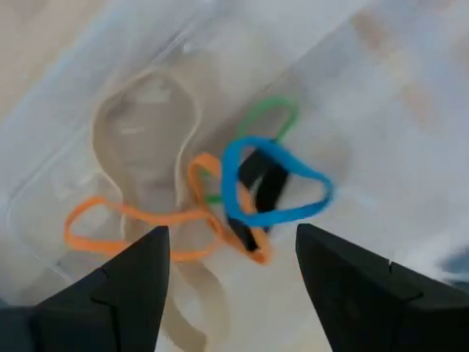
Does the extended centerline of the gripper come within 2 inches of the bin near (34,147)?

No

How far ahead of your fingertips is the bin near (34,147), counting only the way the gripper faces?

Still 6.2 centimetres.

